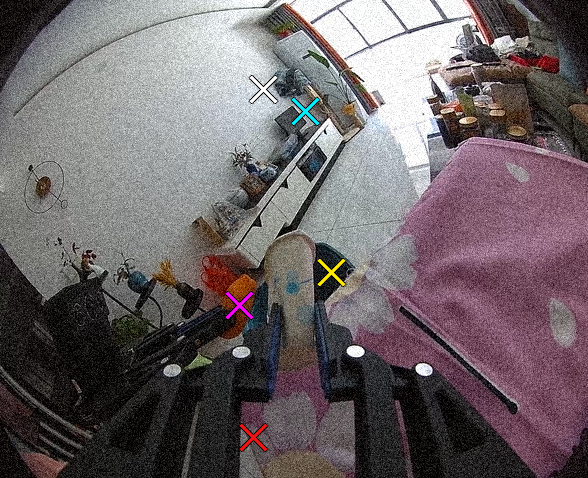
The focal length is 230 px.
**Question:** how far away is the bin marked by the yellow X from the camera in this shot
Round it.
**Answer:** 39 cm

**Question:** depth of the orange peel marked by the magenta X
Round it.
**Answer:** 21 cm

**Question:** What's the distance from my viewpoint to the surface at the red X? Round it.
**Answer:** 15 cm

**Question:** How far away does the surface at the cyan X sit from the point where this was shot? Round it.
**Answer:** 249 cm

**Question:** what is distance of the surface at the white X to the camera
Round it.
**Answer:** 209 cm

